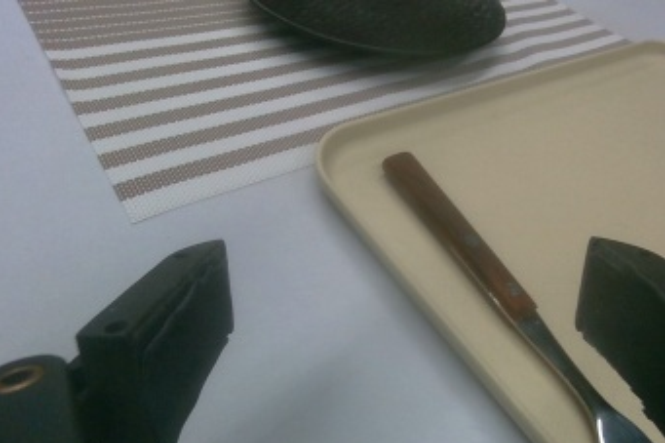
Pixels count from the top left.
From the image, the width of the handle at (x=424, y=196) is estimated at 0.6 inches.
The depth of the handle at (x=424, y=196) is 7.8 inches.
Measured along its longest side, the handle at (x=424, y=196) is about 3.8 inches.
